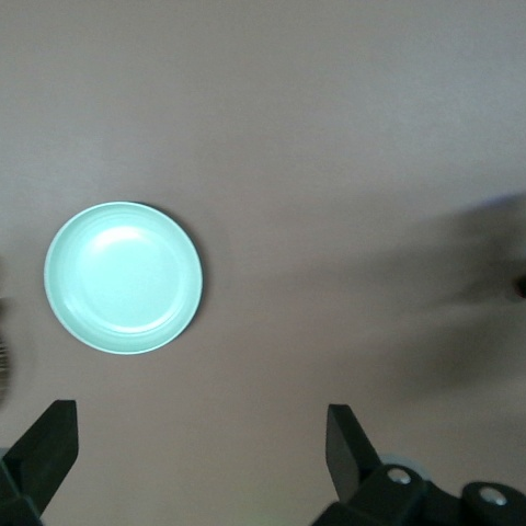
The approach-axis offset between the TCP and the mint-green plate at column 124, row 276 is 39.5 cm.
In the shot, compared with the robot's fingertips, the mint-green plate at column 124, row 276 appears higher.
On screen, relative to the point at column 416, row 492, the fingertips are higher.
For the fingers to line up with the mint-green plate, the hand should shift 12.8 cm to the left.
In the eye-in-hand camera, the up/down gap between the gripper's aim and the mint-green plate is 1.6 cm up.
